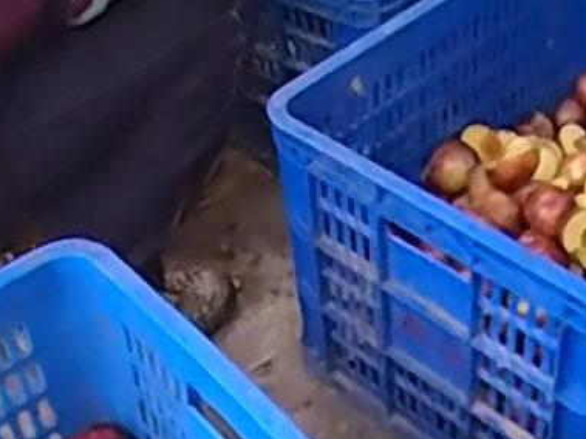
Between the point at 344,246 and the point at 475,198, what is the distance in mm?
166

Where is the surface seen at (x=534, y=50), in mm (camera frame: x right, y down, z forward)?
(263, -184, 1147)

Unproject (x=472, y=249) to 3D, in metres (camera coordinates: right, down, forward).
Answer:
(0.130, 0.022, 0.767)

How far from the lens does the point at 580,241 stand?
0.915m

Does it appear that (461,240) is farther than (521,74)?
No

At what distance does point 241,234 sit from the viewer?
3.925 feet

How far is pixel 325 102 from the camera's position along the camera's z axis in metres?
0.925

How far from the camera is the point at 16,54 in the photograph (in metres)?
0.777

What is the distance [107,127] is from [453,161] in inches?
13.90

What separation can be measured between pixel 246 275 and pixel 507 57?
365mm

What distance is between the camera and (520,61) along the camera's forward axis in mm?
1130

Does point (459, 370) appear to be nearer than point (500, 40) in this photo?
Yes

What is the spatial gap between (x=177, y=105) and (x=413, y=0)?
0.255m

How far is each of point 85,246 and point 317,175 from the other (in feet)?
0.666

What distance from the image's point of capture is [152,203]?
99.3cm

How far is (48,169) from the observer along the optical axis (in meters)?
0.883

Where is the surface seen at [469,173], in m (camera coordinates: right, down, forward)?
(0.174, -0.045, 1.046)

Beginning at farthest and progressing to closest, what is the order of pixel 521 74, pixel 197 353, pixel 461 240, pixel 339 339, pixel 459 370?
1. pixel 521 74
2. pixel 339 339
3. pixel 459 370
4. pixel 461 240
5. pixel 197 353

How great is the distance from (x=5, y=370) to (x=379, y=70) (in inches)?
16.22

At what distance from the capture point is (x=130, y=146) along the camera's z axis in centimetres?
92.4

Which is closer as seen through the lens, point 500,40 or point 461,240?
point 461,240

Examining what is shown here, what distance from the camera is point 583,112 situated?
1245mm

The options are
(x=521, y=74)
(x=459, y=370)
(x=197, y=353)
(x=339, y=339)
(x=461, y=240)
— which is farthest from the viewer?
(x=521, y=74)
